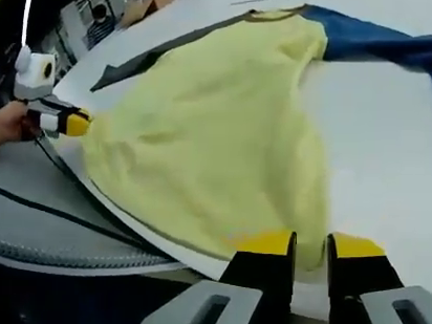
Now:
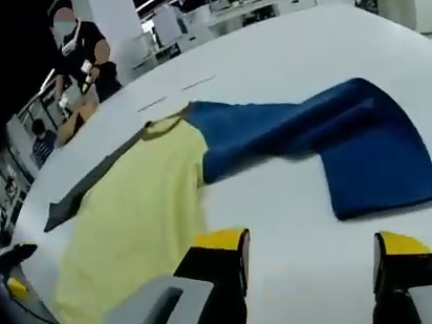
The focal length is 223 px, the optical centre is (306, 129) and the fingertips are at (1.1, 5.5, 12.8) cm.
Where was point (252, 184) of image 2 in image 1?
[369, 72]
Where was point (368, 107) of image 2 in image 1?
out of view
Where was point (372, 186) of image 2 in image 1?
out of view
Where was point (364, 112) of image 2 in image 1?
out of view
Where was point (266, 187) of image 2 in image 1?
[382, 78]
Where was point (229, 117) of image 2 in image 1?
[348, 23]
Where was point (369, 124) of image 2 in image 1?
out of view
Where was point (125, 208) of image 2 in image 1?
[217, 66]
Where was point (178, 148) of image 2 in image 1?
[291, 32]
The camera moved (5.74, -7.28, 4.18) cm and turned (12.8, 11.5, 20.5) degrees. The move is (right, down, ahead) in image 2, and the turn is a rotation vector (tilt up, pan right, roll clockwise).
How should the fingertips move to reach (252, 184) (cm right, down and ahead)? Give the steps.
Match in image 1: (369, 72)
Lens distortion: too large to triangulate
Estimated depth ≈ 20.4 cm
Right of the camera ≈ -5.2 cm
Down from the camera ≈ 5.2 cm
Offset = (right, down, depth) - fingertips = (-5.2, 5.2, 20.4) - (1.1, 5.5, 12.8) = (-6.3, -0.3, 7.6) cm
Would the fingertips close on that exact spot? no
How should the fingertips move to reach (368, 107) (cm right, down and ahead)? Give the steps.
Match in image 1: out of view, so can't triangulate
Estimated depth ≈ 22.2 cm
Right of the camera ≈ 6.4 cm
Down from the camera ≈ -2.2 cm
Offset = (right, down, depth) - fingertips = (6.4, -2.2, 22.2) - (1.1, 5.5, 12.8) = (5.3, -7.7, 9.4) cm
Would the fingertips close on that exact spot? no
